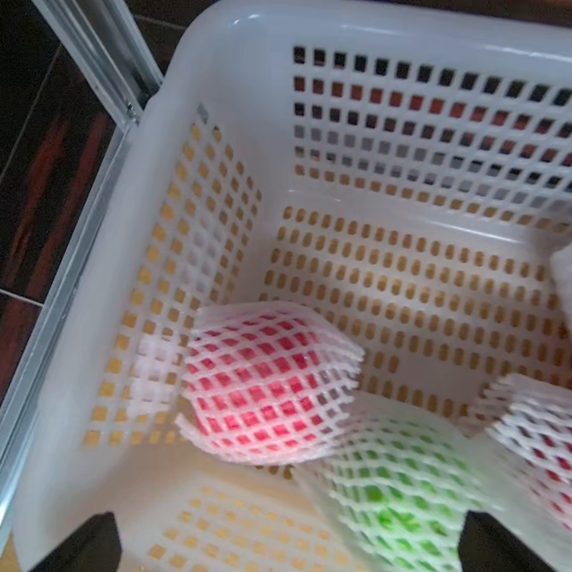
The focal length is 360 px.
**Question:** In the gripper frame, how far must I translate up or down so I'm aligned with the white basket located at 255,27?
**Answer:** 12.9 cm up

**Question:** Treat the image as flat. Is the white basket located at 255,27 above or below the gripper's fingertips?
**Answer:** above

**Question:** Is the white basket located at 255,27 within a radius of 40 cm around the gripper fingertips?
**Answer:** yes

